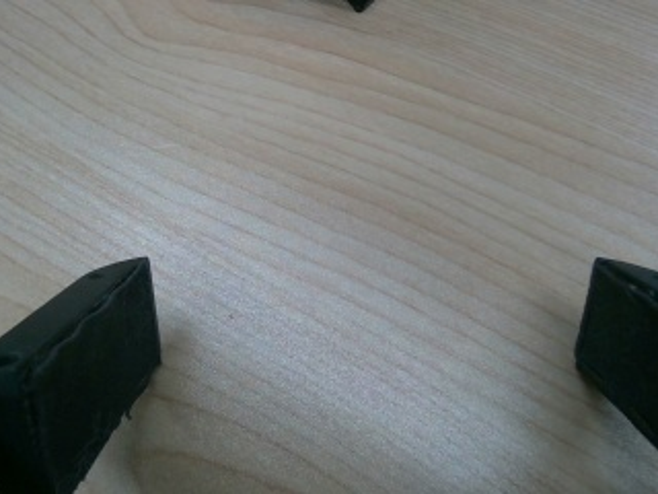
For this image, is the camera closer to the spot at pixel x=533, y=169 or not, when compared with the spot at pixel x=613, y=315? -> No.
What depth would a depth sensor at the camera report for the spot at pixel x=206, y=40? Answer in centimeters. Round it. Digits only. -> 14
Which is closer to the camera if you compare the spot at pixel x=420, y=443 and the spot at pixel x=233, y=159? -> spot at pixel x=420, y=443
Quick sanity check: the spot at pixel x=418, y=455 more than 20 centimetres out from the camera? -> No.
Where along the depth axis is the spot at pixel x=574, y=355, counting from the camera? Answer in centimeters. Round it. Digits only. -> 10
